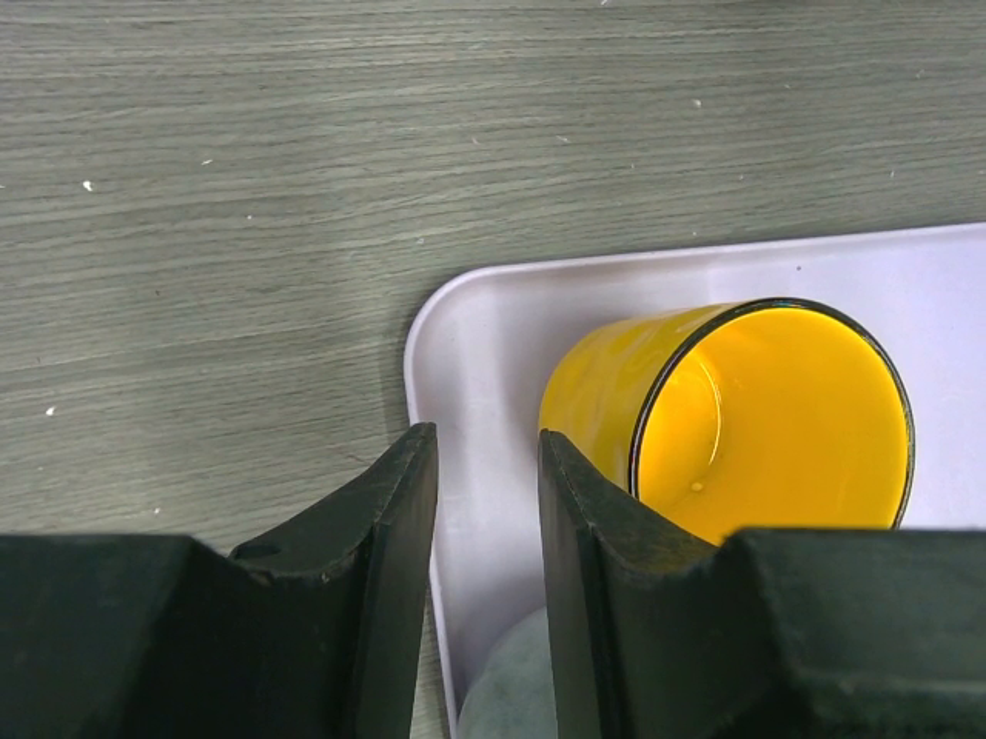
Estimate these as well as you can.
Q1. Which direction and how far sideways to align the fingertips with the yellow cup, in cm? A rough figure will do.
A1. Right: 10 cm.

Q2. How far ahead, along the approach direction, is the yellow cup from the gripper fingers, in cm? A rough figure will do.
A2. 5 cm.

